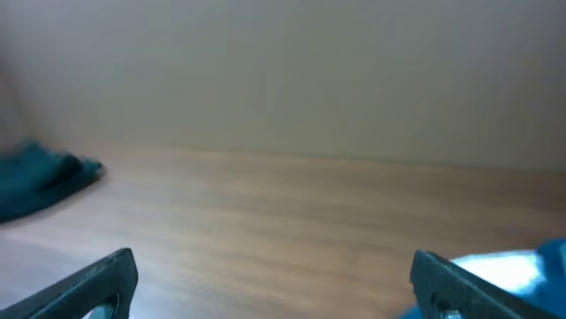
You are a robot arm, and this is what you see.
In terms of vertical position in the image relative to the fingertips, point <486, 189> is further up.
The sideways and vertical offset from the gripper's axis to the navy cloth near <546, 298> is 24 cm right and 15 cm down.
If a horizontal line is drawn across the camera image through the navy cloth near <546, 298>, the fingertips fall above it.
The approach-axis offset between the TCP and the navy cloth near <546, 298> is 11 cm.
